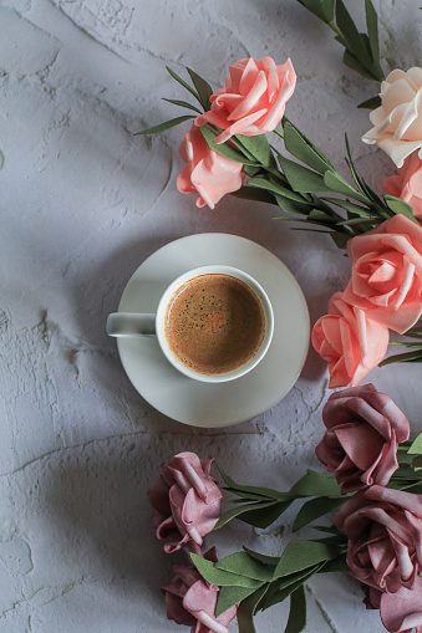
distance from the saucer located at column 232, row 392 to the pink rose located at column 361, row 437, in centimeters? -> 13.1
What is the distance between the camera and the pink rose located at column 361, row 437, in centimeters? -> 54.2
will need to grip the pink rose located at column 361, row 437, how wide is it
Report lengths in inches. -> 2.5
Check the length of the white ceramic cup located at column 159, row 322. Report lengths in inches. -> 4.5
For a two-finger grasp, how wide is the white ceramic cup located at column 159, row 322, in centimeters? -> 7.7
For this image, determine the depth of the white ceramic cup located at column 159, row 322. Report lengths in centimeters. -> 61.4
